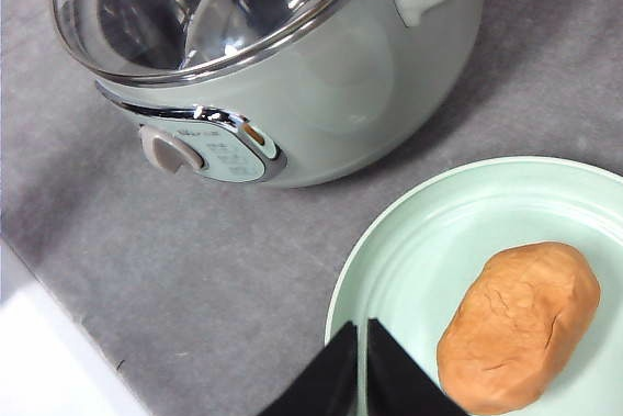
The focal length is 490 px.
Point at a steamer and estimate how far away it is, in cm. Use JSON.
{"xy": [330, 88], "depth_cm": 24.8}
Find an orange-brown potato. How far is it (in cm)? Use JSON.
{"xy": [518, 326], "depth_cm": 21.7}
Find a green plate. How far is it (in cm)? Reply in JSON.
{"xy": [439, 242], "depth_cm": 29.9}
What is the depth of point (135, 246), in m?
0.389
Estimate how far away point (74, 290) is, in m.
0.394
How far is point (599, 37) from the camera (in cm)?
31.8
